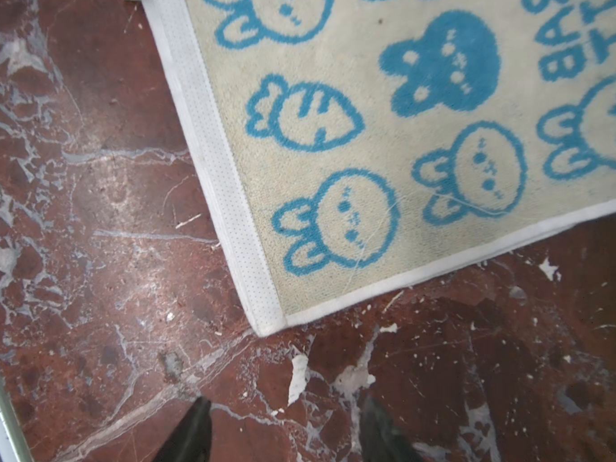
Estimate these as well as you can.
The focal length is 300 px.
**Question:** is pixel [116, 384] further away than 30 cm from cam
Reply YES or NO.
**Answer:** NO

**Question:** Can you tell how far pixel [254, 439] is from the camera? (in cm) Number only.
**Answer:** 16.8

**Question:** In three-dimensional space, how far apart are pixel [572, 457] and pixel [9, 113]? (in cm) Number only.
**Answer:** 36.9

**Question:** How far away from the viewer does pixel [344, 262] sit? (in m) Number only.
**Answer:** 0.172

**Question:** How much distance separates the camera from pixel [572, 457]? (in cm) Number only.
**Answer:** 19.4

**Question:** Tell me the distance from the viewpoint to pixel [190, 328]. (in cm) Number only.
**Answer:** 16.2

